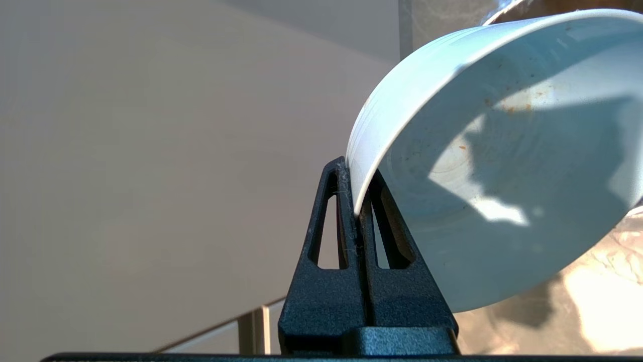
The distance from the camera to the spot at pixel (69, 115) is 184 millimeters.
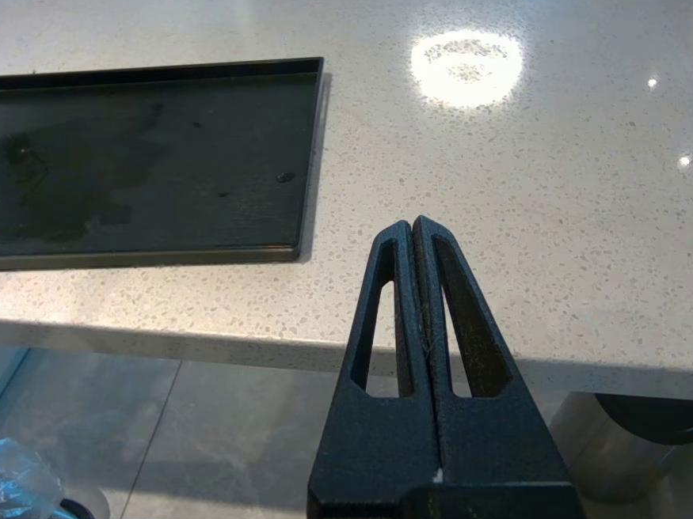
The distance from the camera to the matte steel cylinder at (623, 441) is 790 millimeters.
